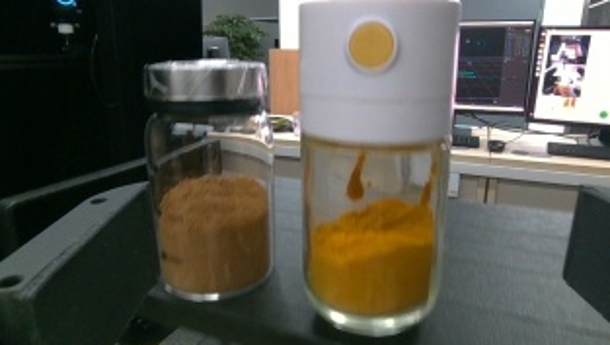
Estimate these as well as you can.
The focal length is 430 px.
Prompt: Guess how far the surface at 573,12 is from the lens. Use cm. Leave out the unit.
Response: 284.5

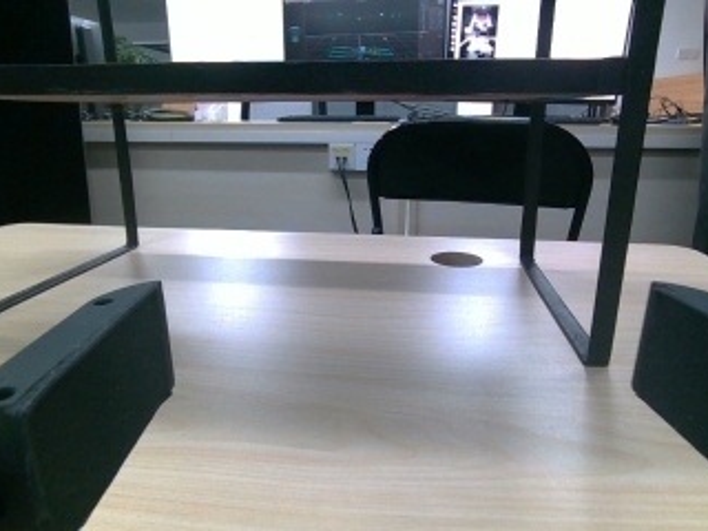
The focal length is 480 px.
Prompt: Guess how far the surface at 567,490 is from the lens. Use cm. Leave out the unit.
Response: 18.0

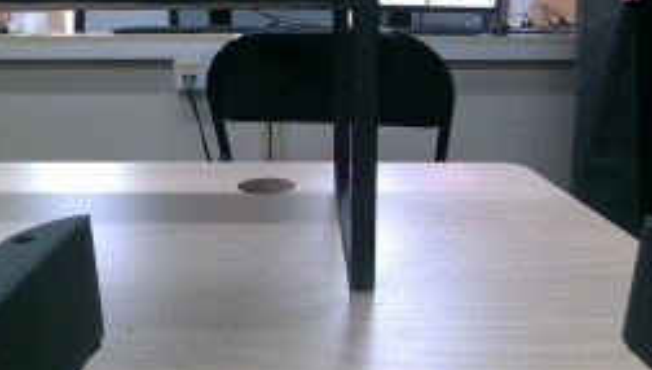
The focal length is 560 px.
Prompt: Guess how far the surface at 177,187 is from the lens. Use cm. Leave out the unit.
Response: 50.3

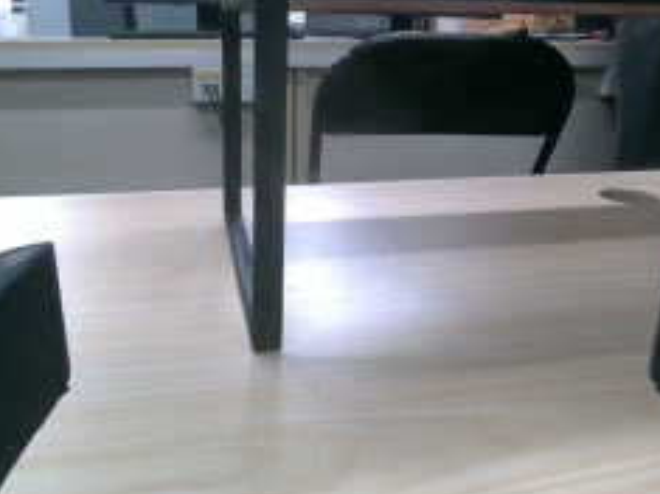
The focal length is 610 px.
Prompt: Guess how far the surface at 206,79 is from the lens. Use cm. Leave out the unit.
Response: 146.0

